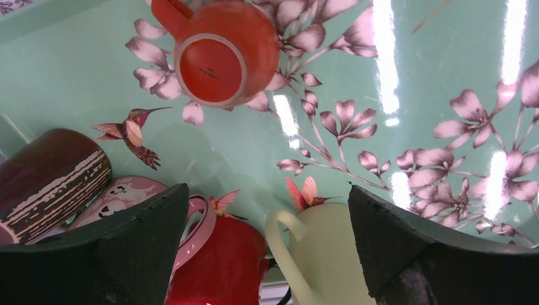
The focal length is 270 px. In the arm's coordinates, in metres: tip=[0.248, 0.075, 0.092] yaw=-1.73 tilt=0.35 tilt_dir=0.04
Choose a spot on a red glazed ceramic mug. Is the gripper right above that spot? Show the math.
Red glazed ceramic mug: pixel (225, 34)
Going straight down, the gripper lands at: (275, 129)
Offset right in the picture ≈ -0.022 m
Offset up in the picture ≈ 0.075 m
Picture right, in the arm's axes = (cos(yaw), sin(yaw)) = (cos(-1.73), sin(-1.73)) = (-0.159, -0.987)
Picture up, in the arm's axes = (-sin(yaw), cos(yaw)) = (0.987, -0.159)
Move = offset right × picture right + offset up × picture up = -0.022 × (-0.159, -0.987) + 0.075 × (0.987, -0.159) = (0.078, 0.010) m
New position = tip + move = (0.248, 0.075) + (0.078, 0.010) = (0.326, 0.085) m
Distance to move = √(0.078² + 0.010²) = 0.079 m
Lined up (within 0.02 m)? 0.079 ≥ 0.02, so no
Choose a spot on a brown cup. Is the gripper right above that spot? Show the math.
Brown cup: pixel (56, 173)
Going straight down, the gripper lands at: (275, 129)
Offset right in the picture ≈ -0.163 m
Offset up in the picture ≈ -0.022 m
Picture right, in the arm's axes = (cos(yaw), sin(yaw)) = (cos(-1.73), sin(-1.73)) = (-0.159, -0.987)
Picture up, in the arm's axes = (-sin(yaw), cos(yaw)) = (0.987, -0.159)
Move = offset right × picture right + offset up × picture up = -0.163 × (-0.159, -0.987) + (-0.022) × (0.987, -0.159) = (0.004, 0.164) m
New position = tip + move = (0.248, 0.075) + (0.004, 0.164) = (0.252, 0.239) m
Distance to move = √(0.004² + 0.164²) = 0.164 m
Lined up (within 0.02 m)? 0.164 ≥ 0.02, so no
